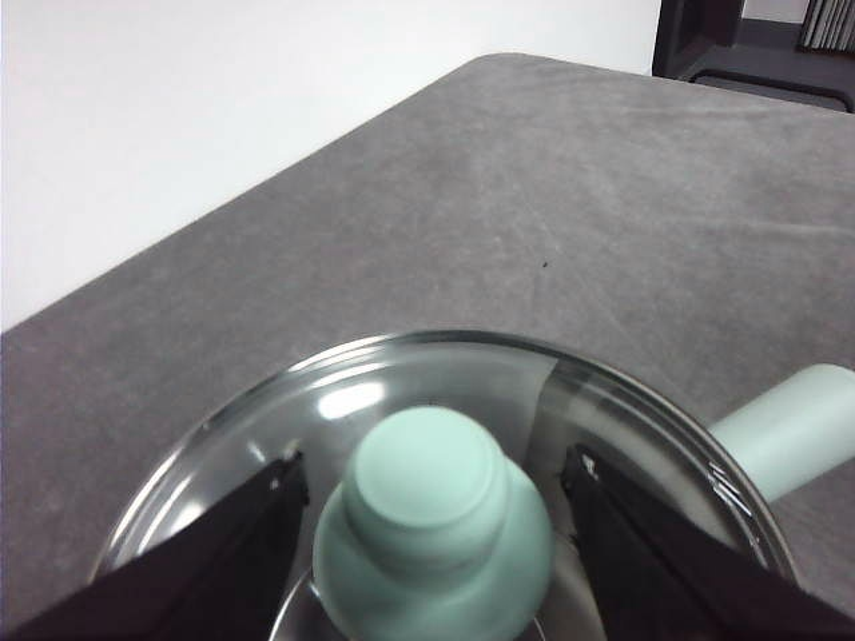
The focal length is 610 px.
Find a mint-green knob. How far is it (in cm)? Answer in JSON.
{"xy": [433, 528], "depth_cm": 10.0}
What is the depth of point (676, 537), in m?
0.084
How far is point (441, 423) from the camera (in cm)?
11.6
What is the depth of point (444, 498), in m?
0.104
